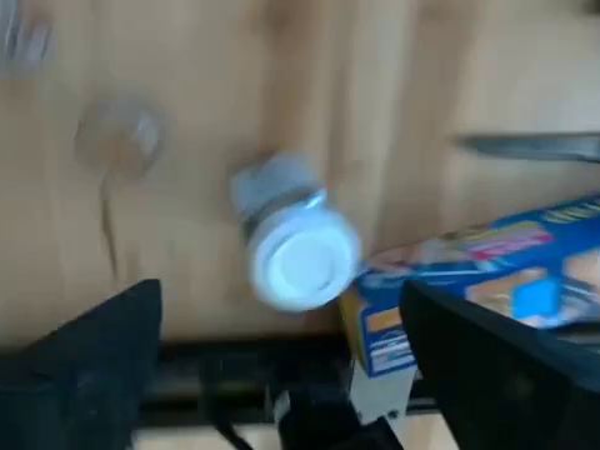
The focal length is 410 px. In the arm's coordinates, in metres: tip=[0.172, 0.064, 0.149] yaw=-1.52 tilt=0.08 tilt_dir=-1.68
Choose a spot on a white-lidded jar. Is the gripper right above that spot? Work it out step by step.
White-lidded jar: pixel (303, 255)
Spot straight below the gripper: (250, 191)
Error right in the picture ≈ 0.018 m
Error up in the picture ≈ -0.015 m
Picture right, in the arm's axes = (cos(yaw), sin(yaw)) = (cos(-1.52), sin(-1.52)) = (0.051, -0.999)
Picture up, in the arm's axes = (-sin(yaw), cos(yaw)) = (0.999, 0.051)
Move = error right * picture right + error up * picture up = 0.018 * (0.051, -0.999) + (-0.015) * (0.999, 0.051) = (-0.014, -0.019) m
New position = tip + move = (0.172, 0.064) + (-0.014, -0.019) = (0.158, 0.045) m
Length of the move = sqrt((-0.014)^2 + (-0.019)^2) = 0.024 m
Lined up (within 0.02 m)? 0.024 >= 0.02, so no
